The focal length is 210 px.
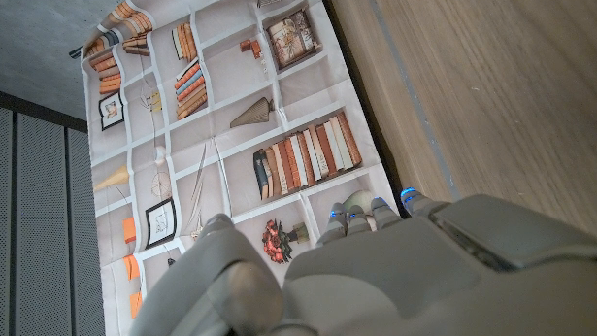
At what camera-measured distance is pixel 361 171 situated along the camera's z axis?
47.3cm

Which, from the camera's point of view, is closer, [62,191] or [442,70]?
[442,70]

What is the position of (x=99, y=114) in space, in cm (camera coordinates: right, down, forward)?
(-66.4, -16.4, 73.1)

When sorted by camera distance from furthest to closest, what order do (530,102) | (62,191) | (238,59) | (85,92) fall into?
(62,191)
(85,92)
(238,59)
(530,102)

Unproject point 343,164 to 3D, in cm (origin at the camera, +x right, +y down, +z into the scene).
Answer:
(10.2, -0.6, 49.0)

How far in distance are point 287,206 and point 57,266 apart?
1.30m

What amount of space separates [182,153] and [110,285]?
392mm

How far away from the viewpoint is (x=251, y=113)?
594 mm

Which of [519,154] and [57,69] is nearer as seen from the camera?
[519,154]

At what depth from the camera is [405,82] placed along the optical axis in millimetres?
302

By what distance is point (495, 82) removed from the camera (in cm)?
15.4

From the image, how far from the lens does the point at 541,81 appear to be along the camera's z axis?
12.3 cm

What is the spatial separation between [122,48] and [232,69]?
1.387ft

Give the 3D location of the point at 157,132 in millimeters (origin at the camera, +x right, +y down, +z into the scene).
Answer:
(-428, -98, 663)

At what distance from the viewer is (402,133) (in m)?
0.37

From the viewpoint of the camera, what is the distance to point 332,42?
568mm

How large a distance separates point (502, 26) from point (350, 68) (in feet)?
1.47

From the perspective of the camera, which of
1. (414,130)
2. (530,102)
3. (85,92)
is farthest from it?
(85,92)

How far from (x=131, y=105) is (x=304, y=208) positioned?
64.9 centimetres

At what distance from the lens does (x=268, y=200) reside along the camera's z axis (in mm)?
524

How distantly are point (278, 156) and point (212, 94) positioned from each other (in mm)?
288

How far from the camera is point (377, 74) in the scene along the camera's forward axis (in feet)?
1.34
